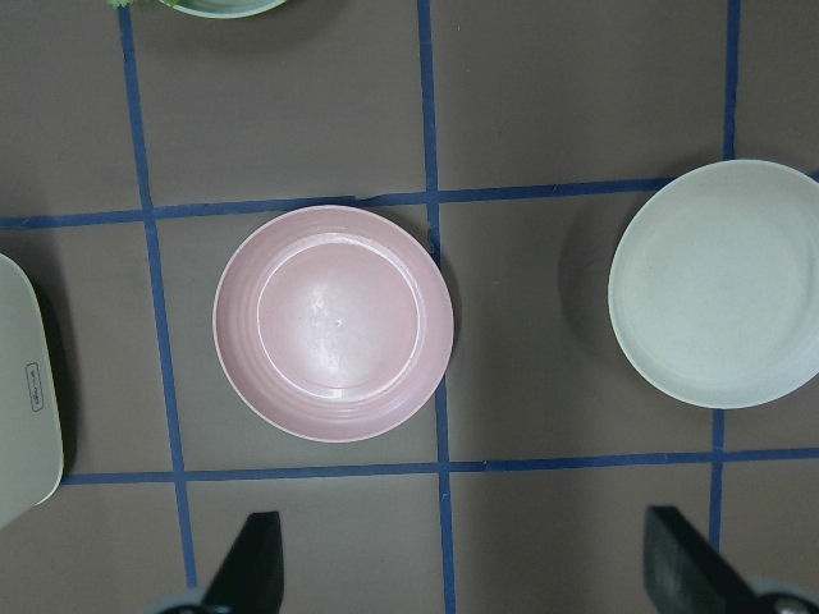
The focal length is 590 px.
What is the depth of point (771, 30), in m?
0.469
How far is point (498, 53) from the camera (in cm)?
47.9
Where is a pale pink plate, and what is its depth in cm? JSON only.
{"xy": [334, 307], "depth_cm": 51.7}
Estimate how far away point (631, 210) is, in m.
0.495
